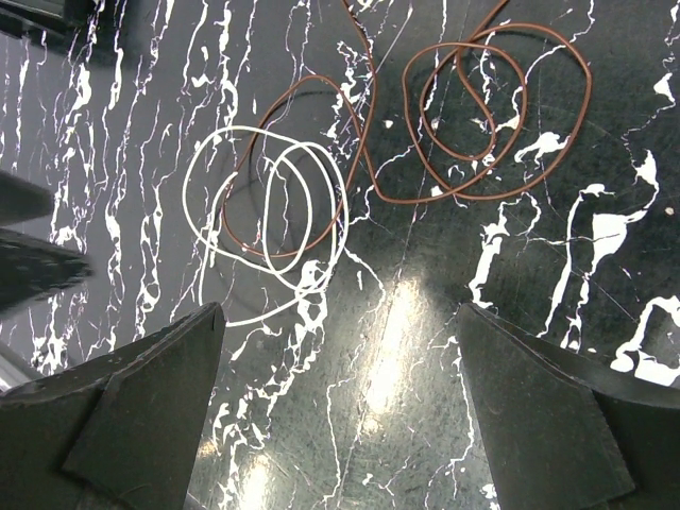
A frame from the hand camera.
Input: Is point (424, 17) more distant from the camera than 50 centimeters?
Output: no
Input: i need the depth for point (454, 327)
Output: I'd say 21.3 centimeters.
Input: For this photo, is point (378, 305) or point (256, 148) closer to the camera?
Output: It's point (378, 305).
